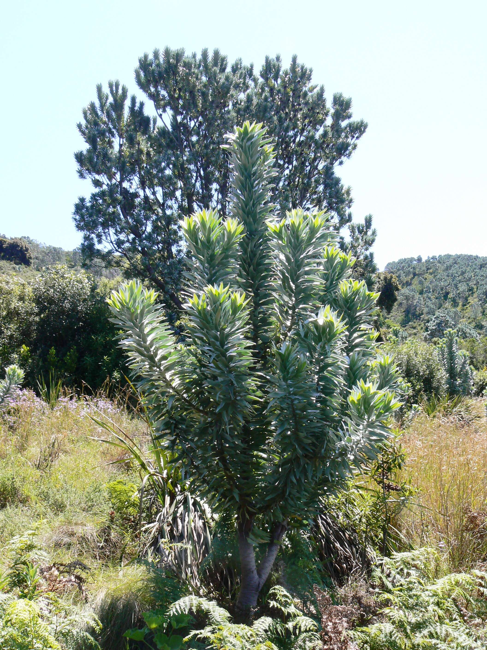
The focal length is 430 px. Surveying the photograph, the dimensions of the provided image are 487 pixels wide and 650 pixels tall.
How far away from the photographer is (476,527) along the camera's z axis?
353 cm

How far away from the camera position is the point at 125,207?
12.9 m

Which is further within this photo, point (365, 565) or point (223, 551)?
point (365, 565)

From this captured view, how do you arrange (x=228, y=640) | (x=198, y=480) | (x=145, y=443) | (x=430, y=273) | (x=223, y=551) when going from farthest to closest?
(x=430, y=273) → (x=145, y=443) → (x=223, y=551) → (x=198, y=480) → (x=228, y=640)

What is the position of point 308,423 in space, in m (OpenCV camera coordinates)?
(0.31, 0.47, 2.05)

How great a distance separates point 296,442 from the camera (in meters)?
2.07

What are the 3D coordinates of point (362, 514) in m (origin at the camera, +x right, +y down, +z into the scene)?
(0.96, 1.53, 3.44)

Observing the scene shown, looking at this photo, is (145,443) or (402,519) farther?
(145,443)

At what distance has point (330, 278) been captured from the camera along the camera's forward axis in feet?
8.63

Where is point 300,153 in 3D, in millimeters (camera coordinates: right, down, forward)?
(1954, -5829, 14531)

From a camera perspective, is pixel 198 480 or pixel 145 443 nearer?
pixel 198 480

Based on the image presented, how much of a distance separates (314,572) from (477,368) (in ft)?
75.5

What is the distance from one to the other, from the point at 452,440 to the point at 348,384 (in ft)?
13.0

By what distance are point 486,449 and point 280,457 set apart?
3.98 metres

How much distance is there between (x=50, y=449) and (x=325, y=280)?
4596 millimetres

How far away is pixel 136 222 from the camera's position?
1256cm

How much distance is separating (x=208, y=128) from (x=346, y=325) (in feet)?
39.9

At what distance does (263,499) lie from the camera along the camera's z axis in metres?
2.22

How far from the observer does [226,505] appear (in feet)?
7.47

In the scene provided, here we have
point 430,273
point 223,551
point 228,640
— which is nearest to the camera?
point 228,640

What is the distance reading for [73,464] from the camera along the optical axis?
5.22 meters

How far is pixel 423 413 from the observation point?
8797 mm

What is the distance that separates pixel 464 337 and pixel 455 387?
82.4ft
